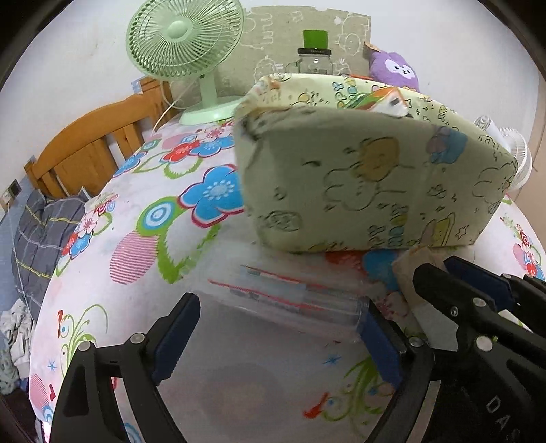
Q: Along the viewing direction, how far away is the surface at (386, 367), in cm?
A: Close to 6.4 centimeters.
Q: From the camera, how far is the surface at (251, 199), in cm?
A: Close to 10.4 centimeters.
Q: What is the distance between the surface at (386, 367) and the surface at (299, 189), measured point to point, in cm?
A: Estimated: 8.7 centimeters.
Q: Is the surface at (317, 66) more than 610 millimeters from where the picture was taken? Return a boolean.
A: False
